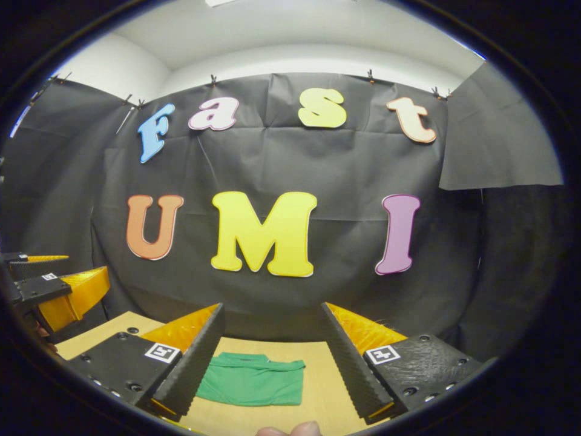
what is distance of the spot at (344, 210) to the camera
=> around 61.5 centimeters
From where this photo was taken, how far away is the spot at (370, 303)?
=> around 59.6 centimeters
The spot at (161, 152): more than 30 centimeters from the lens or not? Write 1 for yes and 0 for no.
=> 1
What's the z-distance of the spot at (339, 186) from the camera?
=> around 62.6 centimeters
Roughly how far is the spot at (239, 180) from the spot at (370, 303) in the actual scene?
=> around 65.8 centimeters
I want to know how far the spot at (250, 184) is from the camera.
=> around 63.9 centimeters
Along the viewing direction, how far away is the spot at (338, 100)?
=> around 65.3 centimeters
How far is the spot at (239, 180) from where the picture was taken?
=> around 64.5 centimeters
